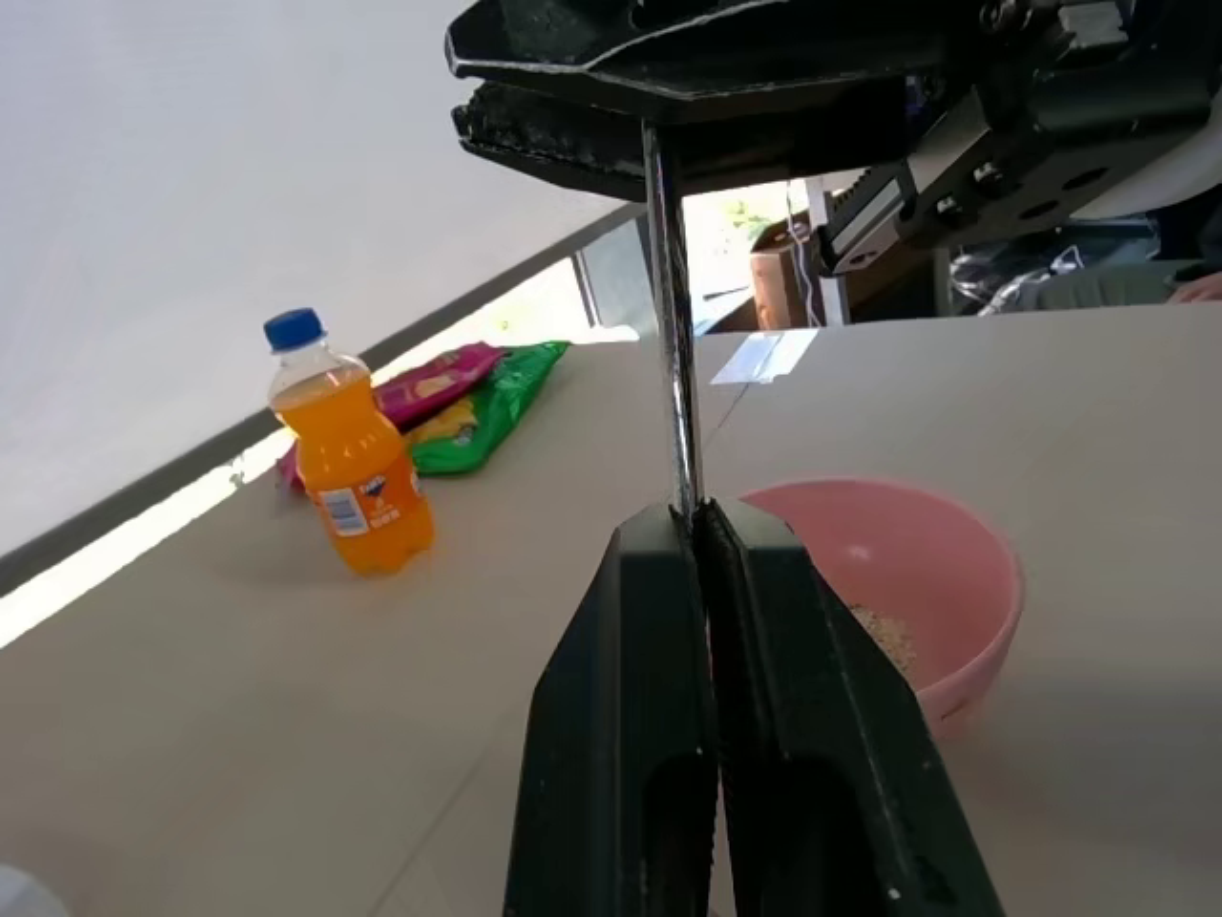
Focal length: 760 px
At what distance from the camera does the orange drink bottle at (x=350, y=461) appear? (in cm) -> 42.9 cm
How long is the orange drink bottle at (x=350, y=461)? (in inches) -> 6.4 in
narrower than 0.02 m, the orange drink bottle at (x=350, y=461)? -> Nope
